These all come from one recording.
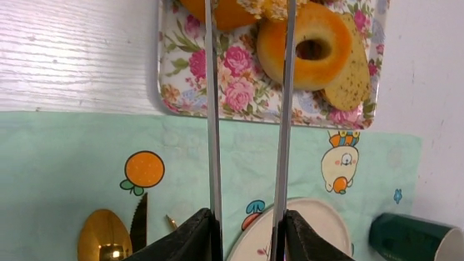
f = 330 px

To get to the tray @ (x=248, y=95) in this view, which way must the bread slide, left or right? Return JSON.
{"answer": "left"}
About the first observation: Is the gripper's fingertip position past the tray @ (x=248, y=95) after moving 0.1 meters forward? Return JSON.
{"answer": false}
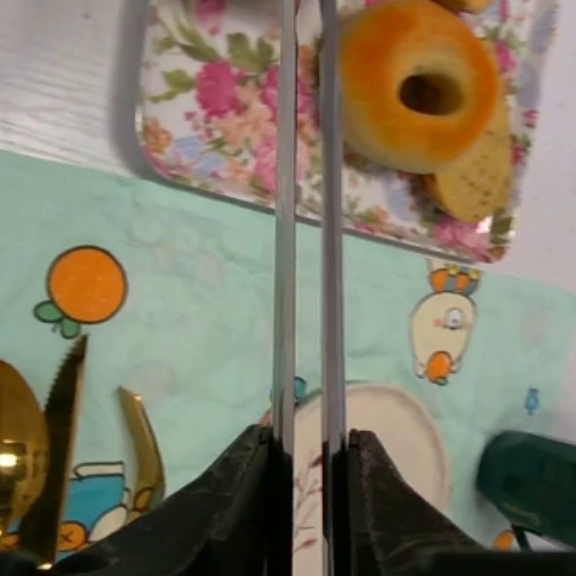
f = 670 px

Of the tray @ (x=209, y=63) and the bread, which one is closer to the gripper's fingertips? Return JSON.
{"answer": "tray"}
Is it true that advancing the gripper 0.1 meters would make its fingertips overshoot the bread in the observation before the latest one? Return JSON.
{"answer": false}
